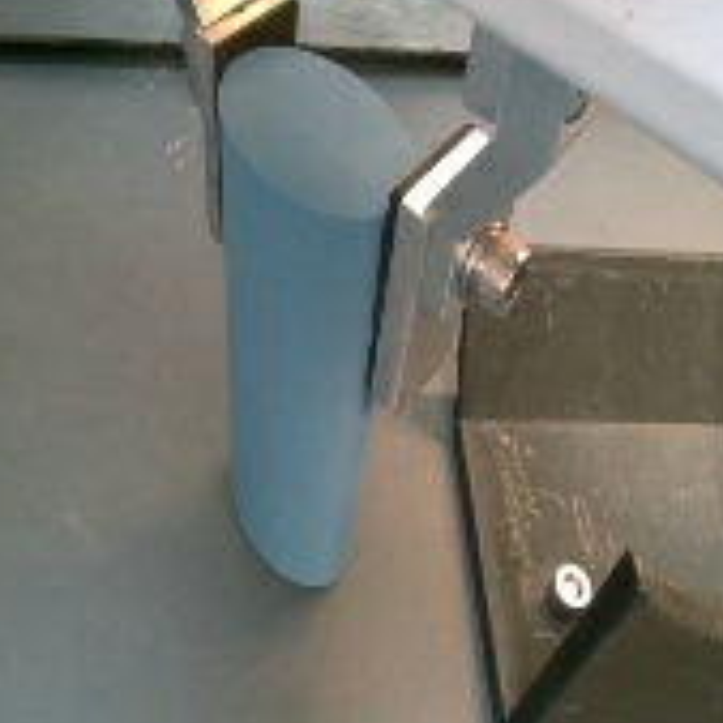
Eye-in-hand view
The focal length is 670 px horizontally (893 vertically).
**Question:** Work out how far pixel [455, 703] is from the camera's viewpoint. Report lengths in inches.
**Answer:** Approximately 7.0 in.

**Question:** Work out how far pixel [541, 365] is from the camera's viewpoint. Report lengths in inches.
**Answer:** Approximately 8.5 in.

**Question:** Measure pixel [340, 434] to pixel [541, 365], straight line. Report lengths in inches.
**Answer:** Approximately 3.4 in.

**Question:** Judging from the image, how far is pixel [168, 468] from pixel [588, 224] (inches)?
**Answer:** Approximately 7.1 in.

**Question:** How far does pixel [340, 434] lie from the point of view of this shot (inches)?
**Answer:** Approximately 6.1 in.

